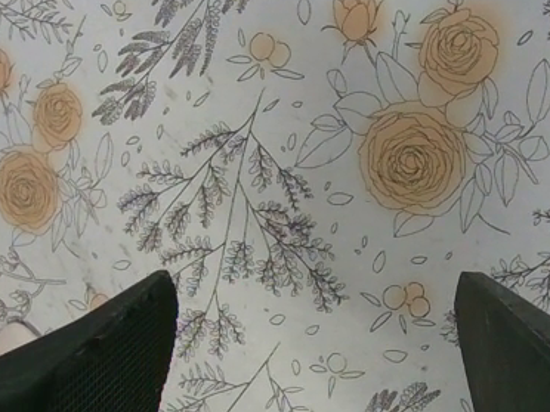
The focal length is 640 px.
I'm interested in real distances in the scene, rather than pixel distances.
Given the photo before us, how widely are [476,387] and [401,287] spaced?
105 mm

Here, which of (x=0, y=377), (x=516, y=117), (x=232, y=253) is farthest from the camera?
(x=232, y=253)

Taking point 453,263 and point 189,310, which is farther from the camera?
point 189,310

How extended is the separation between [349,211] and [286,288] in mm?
42

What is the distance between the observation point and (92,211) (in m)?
0.29

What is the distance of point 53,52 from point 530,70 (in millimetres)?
199

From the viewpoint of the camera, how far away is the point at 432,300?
0.756ft

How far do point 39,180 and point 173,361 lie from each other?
0.338ft

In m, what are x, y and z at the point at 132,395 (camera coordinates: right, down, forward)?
(-0.025, 0.034, 0.116)

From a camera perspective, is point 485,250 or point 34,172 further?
point 34,172

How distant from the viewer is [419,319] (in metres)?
0.23

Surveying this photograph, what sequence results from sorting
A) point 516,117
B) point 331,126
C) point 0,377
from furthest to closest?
point 331,126 > point 516,117 > point 0,377

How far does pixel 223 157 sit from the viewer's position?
0.849 ft

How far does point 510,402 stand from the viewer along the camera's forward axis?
4.15 inches

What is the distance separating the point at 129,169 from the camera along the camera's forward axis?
27.9 centimetres

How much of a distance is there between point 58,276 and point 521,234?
20.6 centimetres

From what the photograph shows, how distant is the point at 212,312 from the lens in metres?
0.27

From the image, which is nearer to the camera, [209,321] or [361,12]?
[361,12]

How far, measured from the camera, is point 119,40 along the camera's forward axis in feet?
0.89

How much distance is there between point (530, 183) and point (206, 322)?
5.61 inches

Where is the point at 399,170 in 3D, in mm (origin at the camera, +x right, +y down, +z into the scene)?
(45, -13, 229)

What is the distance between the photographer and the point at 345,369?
9.79 inches

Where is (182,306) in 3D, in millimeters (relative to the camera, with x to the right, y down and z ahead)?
(-39, 43, 276)
